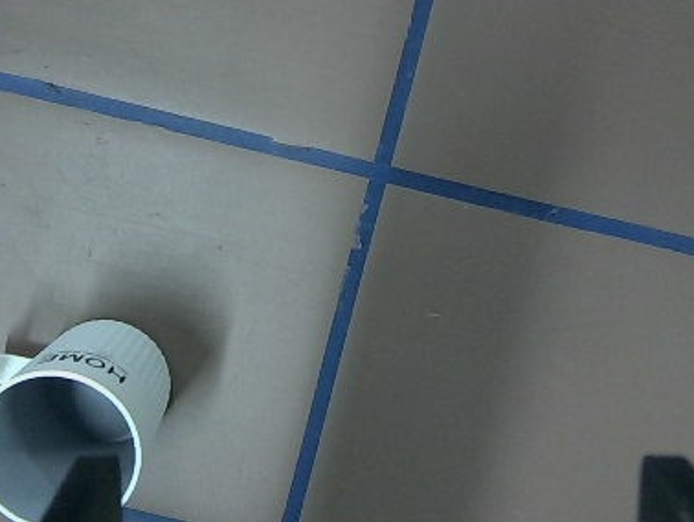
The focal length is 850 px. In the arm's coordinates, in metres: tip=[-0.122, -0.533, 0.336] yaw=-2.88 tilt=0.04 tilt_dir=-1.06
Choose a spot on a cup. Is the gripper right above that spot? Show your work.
Cup: at (65, 425)
Going straight down, the gripper lands at: (340, 231)
Error right in the picture ≈ -0.165 m
Error up in the picture ≈ -0.112 m
Picture right, in the arm's axes = (cos(yaw), sin(yaw)) = (cos(-2.88), sin(-2.88)) = (-0.966, -0.259)
Picture up, in the arm's axes = (-sin(yaw), cos(yaw)) = (0.259, -0.966)
Move = error right × picture right + error up × picture up = -0.165 × (-0.966, -0.259) + (-0.112) × (0.259, -0.966) = (0.130, 0.151) m
Target = tip + move = (-0.122, -0.533) + (0.130, 0.151) = (0.008, -0.382) m
Length of the move = √(0.130² + 0.151²) = 0.199 m
Lined up (within 0.02 m)? 0.199 ≥ 0.02, so no
